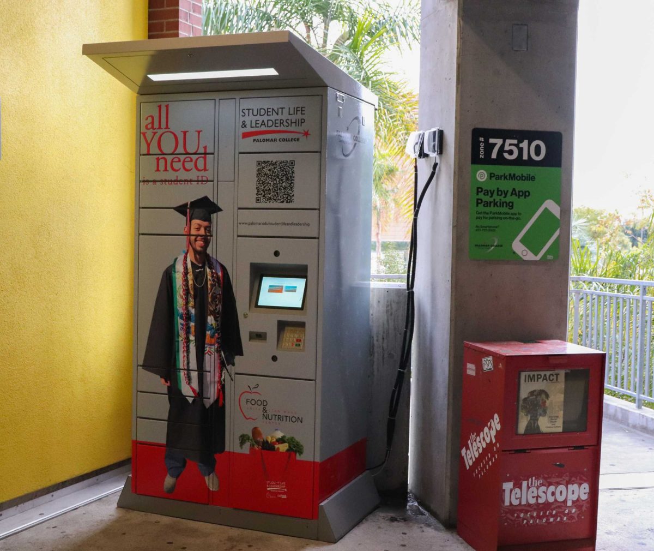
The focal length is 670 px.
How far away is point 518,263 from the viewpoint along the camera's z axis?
3.47m

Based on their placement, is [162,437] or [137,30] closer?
[162,437]

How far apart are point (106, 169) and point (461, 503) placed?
2824 mm

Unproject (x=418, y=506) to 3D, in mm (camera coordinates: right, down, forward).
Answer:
(524, 1317, 3811)

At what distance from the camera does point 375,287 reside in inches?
156

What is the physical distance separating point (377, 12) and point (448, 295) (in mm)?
6498

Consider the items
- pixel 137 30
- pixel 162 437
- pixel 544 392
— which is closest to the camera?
pixel 544 392

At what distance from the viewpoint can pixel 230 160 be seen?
136 inches

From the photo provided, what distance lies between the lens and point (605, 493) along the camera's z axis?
4066mm

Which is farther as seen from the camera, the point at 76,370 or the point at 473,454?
the point at 76,370

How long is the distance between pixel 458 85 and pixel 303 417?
72.9 inches

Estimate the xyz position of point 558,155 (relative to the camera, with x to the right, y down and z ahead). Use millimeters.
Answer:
(1200, -624, 3465)

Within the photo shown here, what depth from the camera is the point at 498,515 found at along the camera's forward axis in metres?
3.03

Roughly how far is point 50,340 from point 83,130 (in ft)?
4.05

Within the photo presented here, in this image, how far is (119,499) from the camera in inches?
147

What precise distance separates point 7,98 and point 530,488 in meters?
3.18

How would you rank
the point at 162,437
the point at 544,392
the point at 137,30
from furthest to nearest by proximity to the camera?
1. the point at 137,30
2. the point at 162,437
3. the point at 544,392

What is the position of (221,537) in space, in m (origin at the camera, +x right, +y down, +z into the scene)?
(-0.53, 1.30, 3.33)

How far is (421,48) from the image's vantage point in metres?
3.88

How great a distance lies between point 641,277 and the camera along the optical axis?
7770 mm

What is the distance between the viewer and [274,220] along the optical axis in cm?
340

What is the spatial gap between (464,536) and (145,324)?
1.99m
